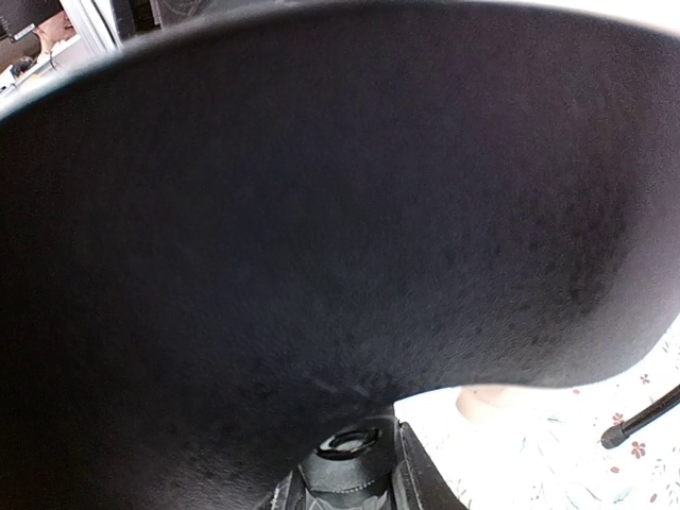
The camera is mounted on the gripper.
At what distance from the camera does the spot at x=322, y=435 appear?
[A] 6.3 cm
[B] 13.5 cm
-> A
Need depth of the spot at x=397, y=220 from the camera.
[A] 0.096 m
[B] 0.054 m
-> B
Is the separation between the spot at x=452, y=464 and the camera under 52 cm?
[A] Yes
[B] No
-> A
